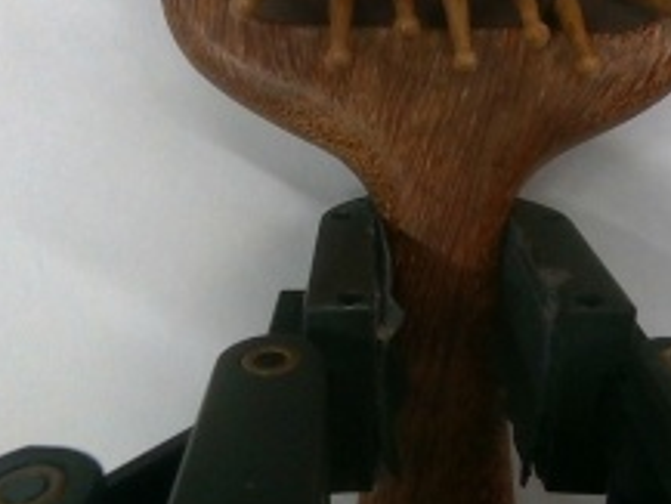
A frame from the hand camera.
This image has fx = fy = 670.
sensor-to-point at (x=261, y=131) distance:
10.8 cm
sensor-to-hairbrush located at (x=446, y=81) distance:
7.8 cm
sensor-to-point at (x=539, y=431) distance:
7.2 cm
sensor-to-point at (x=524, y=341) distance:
7.5 cm
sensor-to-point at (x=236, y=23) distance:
7.9 cm
